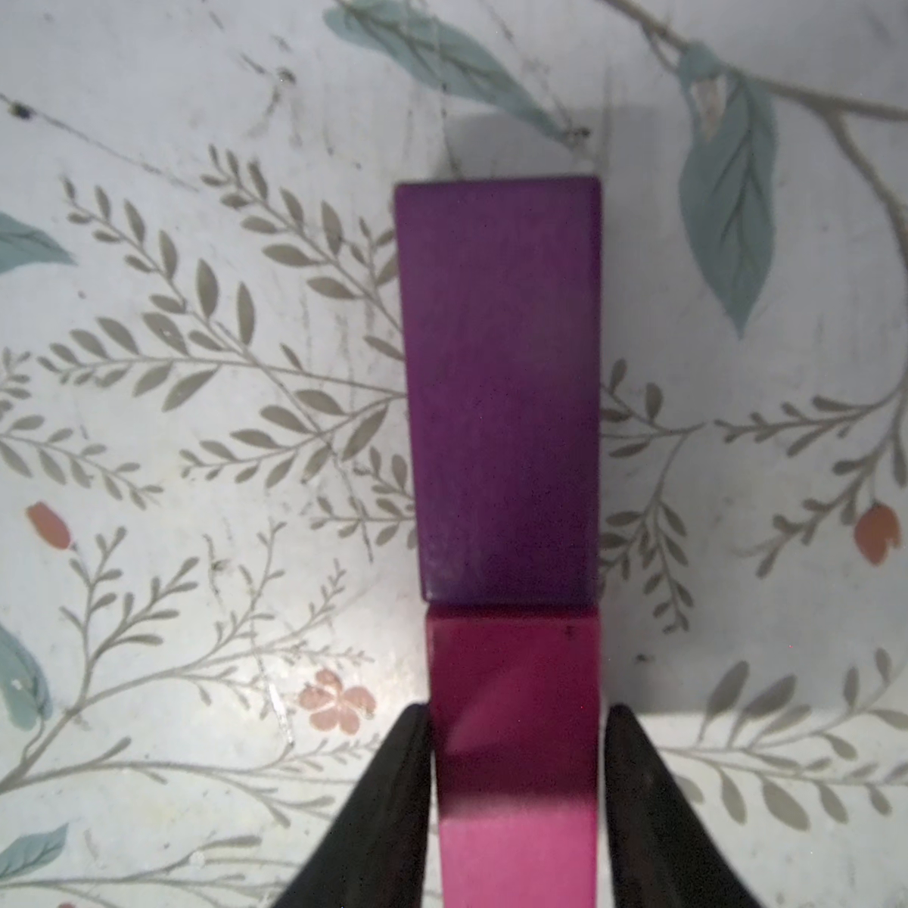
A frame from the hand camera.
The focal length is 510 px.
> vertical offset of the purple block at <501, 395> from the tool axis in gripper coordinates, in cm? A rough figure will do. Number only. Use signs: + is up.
6
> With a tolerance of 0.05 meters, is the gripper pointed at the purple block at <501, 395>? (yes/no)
no
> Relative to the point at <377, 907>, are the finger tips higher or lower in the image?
higher
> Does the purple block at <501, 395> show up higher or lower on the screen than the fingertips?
higher
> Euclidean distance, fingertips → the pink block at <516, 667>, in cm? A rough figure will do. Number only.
2
